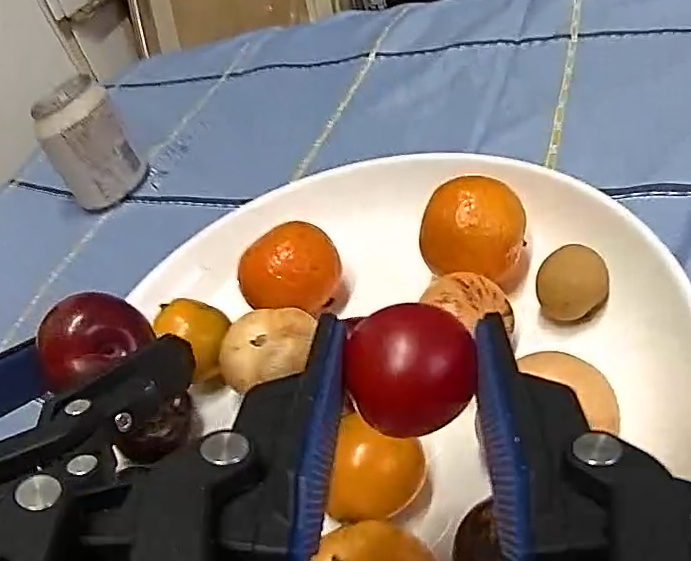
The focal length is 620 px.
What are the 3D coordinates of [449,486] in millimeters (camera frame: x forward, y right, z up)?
(206, 35, -73)

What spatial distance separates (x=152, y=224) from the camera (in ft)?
1.332

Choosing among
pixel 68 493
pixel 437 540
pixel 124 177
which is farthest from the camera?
pixel 124 177

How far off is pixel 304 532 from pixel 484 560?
10.8 centimetres

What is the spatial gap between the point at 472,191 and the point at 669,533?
188 mm

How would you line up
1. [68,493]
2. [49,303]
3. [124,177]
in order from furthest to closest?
1. [124,177]
2. [49,303]
3. [68,493]

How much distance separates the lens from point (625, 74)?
33.6 cm

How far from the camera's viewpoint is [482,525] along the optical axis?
16.9 centimetres

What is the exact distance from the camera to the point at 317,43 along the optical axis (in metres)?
0.508

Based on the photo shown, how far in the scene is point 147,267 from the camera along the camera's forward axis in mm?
372

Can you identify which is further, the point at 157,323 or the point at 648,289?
the point at 157,323

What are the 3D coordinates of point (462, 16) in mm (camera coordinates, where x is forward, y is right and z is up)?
(453, 92, 210)

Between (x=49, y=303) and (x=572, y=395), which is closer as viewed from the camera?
(x=572, y=395)

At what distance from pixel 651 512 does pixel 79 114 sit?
0.427 metres

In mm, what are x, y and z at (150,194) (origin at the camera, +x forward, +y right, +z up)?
(436, -145, 60)

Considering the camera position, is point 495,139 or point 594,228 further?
point 495,139

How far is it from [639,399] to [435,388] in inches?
4.63

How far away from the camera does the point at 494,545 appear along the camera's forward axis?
16.0 centimetres

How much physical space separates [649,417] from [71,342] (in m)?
0.182

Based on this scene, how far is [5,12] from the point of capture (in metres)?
1.205

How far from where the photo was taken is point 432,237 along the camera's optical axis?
0.792 feet

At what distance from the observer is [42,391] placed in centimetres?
18.3

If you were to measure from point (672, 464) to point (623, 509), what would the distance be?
11.5 centimetres
